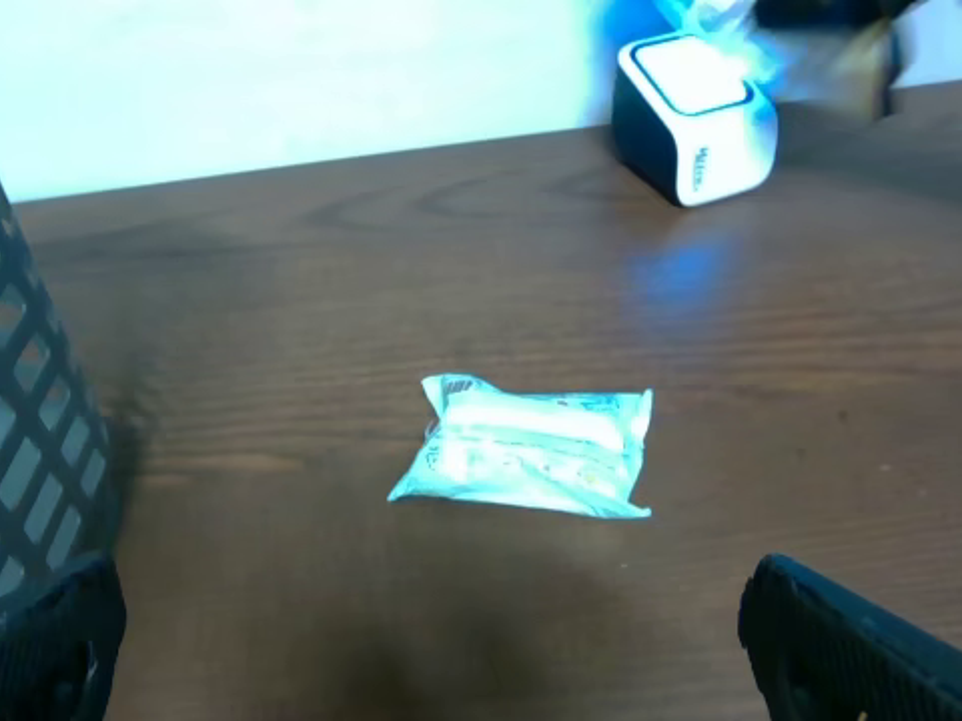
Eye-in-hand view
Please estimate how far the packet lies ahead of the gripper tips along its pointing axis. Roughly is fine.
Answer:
0.20 m
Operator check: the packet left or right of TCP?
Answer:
right
